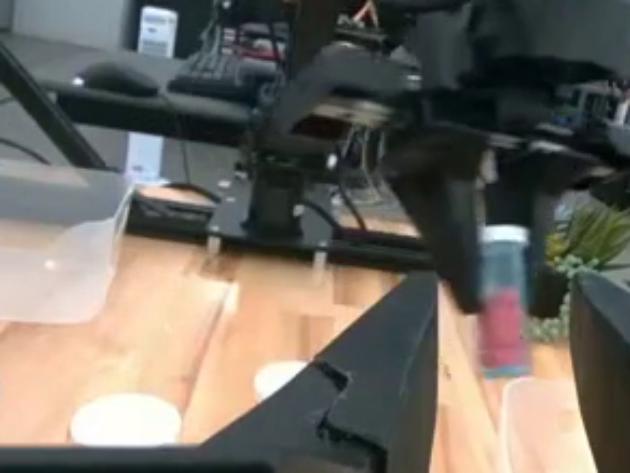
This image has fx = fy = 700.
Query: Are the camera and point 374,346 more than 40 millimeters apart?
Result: Yes.
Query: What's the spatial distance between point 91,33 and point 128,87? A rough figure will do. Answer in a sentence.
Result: They're about 4587 millimeters apart.
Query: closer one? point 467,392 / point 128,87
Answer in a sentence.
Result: Point 467,392 is nearer.
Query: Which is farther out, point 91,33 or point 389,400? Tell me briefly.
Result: Point 91,33, I'd say.
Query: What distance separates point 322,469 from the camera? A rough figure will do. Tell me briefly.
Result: Roughly 42 millimeters.
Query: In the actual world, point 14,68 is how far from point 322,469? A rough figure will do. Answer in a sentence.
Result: They're about 720 millimeters apart.
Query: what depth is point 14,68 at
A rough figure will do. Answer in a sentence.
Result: The camera is 687 millimeters from point 14,68.
